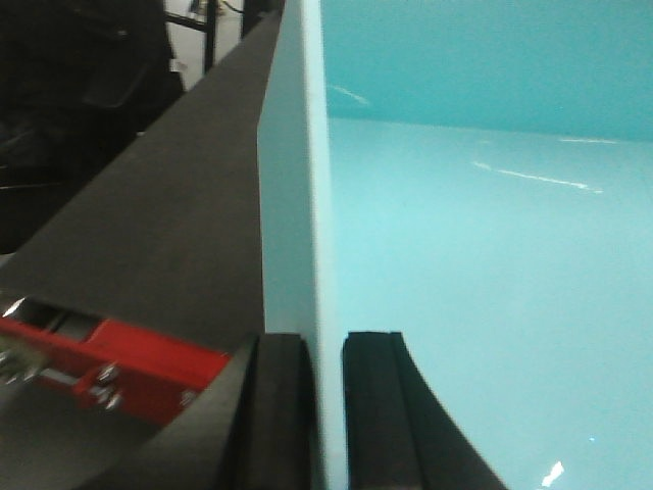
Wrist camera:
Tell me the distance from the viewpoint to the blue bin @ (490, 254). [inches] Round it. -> 9 inches
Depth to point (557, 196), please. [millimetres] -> 250 millimetres
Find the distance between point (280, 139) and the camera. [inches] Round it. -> 7 inches
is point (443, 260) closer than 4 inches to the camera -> No
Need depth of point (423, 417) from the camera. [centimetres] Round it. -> 8 centimetres
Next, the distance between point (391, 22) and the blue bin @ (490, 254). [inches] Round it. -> 5 inches
